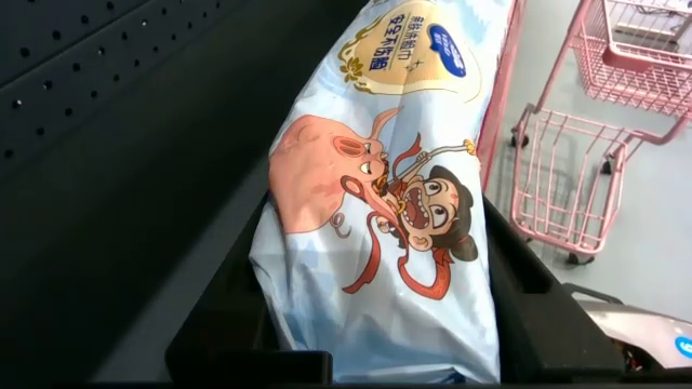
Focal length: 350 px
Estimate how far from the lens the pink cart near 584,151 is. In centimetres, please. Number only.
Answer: 167
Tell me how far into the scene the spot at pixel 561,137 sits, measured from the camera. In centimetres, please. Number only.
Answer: 171
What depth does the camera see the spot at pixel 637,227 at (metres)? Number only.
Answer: 1.45
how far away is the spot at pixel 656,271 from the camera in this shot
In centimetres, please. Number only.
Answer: 134
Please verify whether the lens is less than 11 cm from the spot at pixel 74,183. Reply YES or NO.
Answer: NO
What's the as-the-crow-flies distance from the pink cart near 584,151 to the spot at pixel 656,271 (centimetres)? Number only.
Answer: 60
